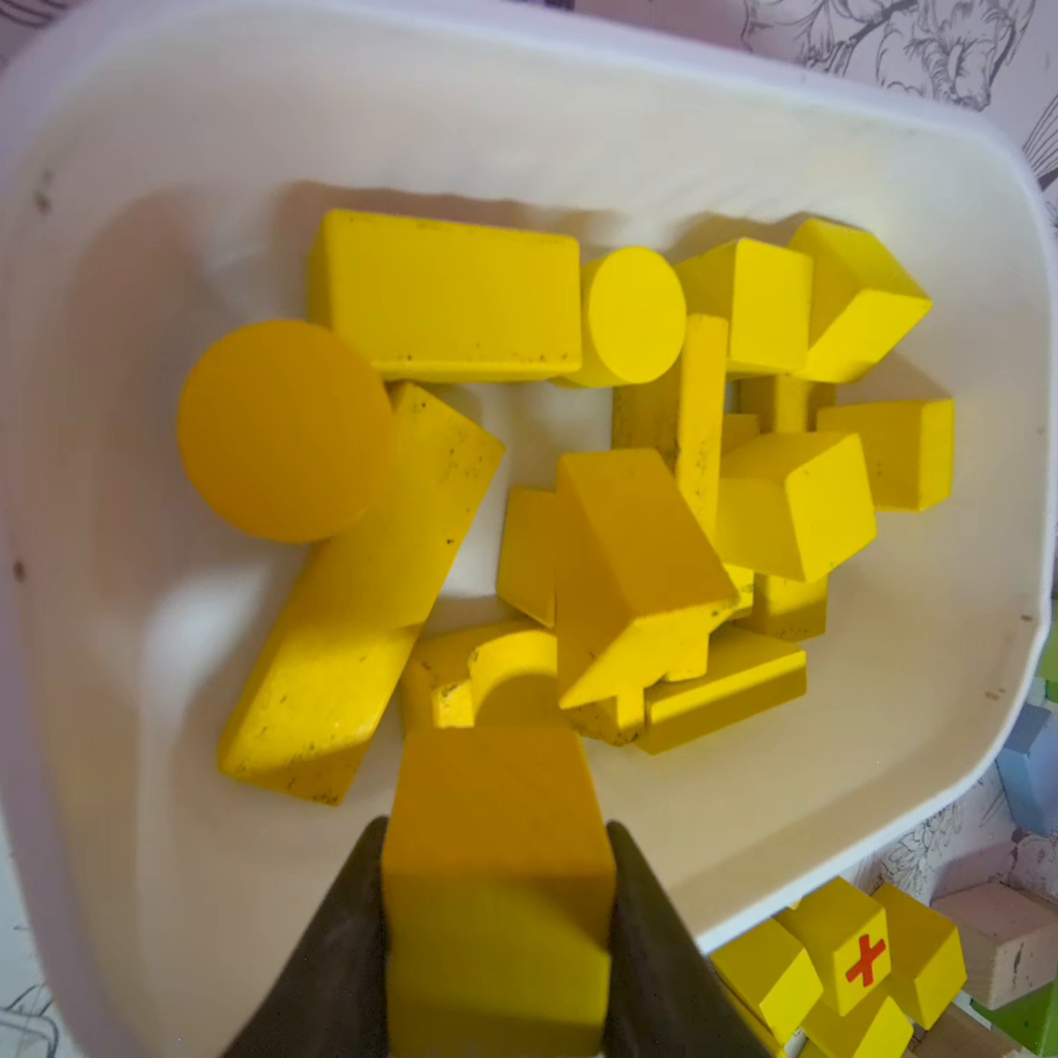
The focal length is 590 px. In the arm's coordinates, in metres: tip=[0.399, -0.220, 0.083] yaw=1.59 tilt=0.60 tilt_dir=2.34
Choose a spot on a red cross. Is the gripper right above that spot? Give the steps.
Red cross: at (866, 953)
Spot straight below the gripper: (499, 854)
Error right in the picture ≈ 0.168 m
Error up in the picture ≈ -0.106 m
Picture right, in the arm's axes = (cos(yaw), sin(yaw)) = (cos(1.59), sin(1.59)) = (-0.019, 1.000)
Picture up, in the arm's axes = (-sin(yaw), cos(yaw)) = (-1.000, -0.019)
Move = error right · picture right + error up · picture up = 0.168 · (-0.019, 1.000) + (-0.106) · (-1.000, -0.019) = (0.103, 0.170) m
Goal = tip + move = (0.399, -0.220) + (0.103, 0.170) = (0.502, -0.050) m
Distance to move = √(0.103² + 0.170²) = 0.199 m
Lined up (within 0.02 m)? 0.199 ≥ 0.02, so no
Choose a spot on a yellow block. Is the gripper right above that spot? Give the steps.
Yellow block: at (348, 626)
Spot straight below the gripper: (499, 854)
Error right in the picture ≈ -0.013 m
Error up in the picture ≈ 0.025 m
Picture right, in the arm's axes = (cos(yaw), sin(yaw)) = (cos(1.59), sin(1.59)) = (-0.019, 1.000)
Picture up, in the arm's axes = (-sin(yaw), cos(yaw)) = (-1.000, -0.019)
Move = error right · picture right + error up · picture up = -0.013 · (-0.019, 1.000) + 0.025 · (-1.000, -0.019) = (-0.025, -0.013) m
Goal = tip + move = (0.399, -0.220) + (-0.025, -0.013) = (0.374, -0.233) m
Distance to move = √((-0.025)² + (-0.013)²) = 0.028 m
Lined up (within 0.02 m)? 0.028 ≥ 0.02, so no
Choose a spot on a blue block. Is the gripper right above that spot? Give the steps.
Blue block: at (1031, 758)
Spot straight below the gripper: (499, 854)
Error right in the picture ≈ 0.310 m
Error up in the picture ≈ -0.072 m, after correcting for the viewing angle (in raw pixels, the point is above the landing spot)
Picture right, in the arm's axes = (cos(yaw), sin(yaw)) = (cos(1.59), sin(1.59)) = (-0.019, 1.000)
Picture up, in the arm's axes = (-sin(yaw), cos(yaw)) = (-1.000, -0.019)
Move = error right · picture right + error up · picture up = 0.310 · (-0.019, 1.000) + (-0.072) · (-1.000, -0.019) = (0.066, 0.311) m
Goal = tip + move = (0.399, -0.220) + (0.066, 0.311) = (0.465, 0.091) m
Distance to move = √(0.066² + 0.311²) = 0.318 m
Lined up (within 0.02 m)? 0.318 ≥ 0.02, so no
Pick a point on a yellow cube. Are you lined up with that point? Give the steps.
Yellow cube: at (872, 302)
Spot straight below the gripper: (499, 854)
Error right in the picture ≈ 0.119 m
Error up in the picture ≈ 0.098 m
Picture right, in the arm's axes = (cos(yaw), sin(yaw)) = (cos(1.59), sin(1.59)) = (-0.019, 1.000)
Picture up, in the arm's axes = (-sin(yaw), cos(yaw)) = (-1.000, -0.019)
Move = error right · picture right + error up · picture up = 0.119 · (-0.019, 1.000) + 0.098 · (-1.000, -0.019) = (-0.100, 0.117) m
Goal = tip + move = (0.399, -0.220) + (-0.100, 0.117) = (0.299, -0.103) m
Distance to move = √((-0.100)² + 0.117²) = 0.154 m
Lined up (within 0.02 m)? 0.154 ≥ 0.02, so no
